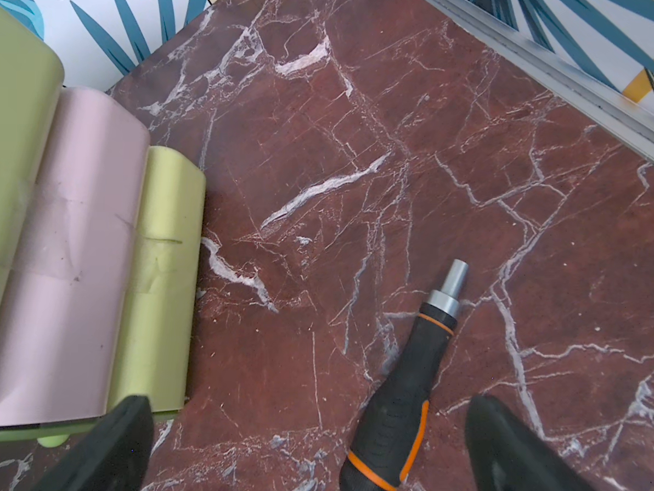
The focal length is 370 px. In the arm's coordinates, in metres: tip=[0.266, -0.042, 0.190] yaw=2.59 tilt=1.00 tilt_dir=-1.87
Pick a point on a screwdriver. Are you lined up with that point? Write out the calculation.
Screwdriver: pixel (390, 430)
Going straight down, the gripper lands at: (399, 415)
Offset right in the picture ~ -0.006 m
Offset up in the picture ~ -0.007 m
Picture right, in the arm's axes = (cos(yaw), sin(yaw)) = (cos(2.59), sin(2.59)) = (-0.852, 0.524)
Picture up, in the arm's axes = (-sin(yaw), cos(yaw)) = (-0.524, -0.852)
Move = offset right * picture right + offset up * picture up = -0.006 * (-0.852, 0.524) + (-0.007) * (-0.524, -0.852) = (0.009, 0.003) m
Target = tip + move = (0.266, -0.042) + (0.009, 0.003) = (0.275, -0.039) m
Distance to move = sqrt(0.009**2 + 0.003**2) = 0.009 m
Lined up (within 0.02 m)? 0.009 < 0.02, so yes
